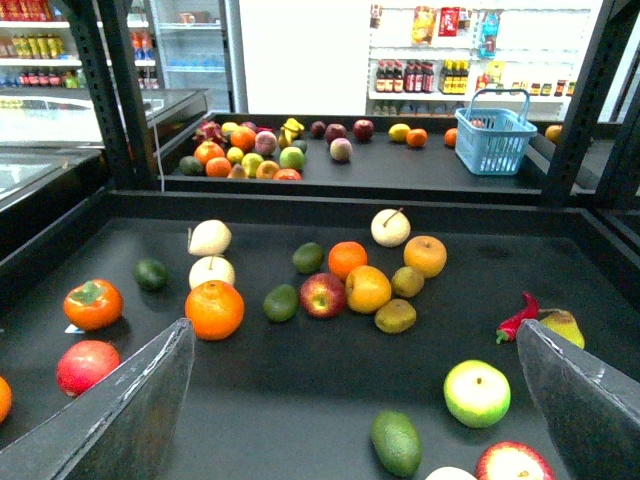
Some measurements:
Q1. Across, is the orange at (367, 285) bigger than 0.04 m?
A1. yes

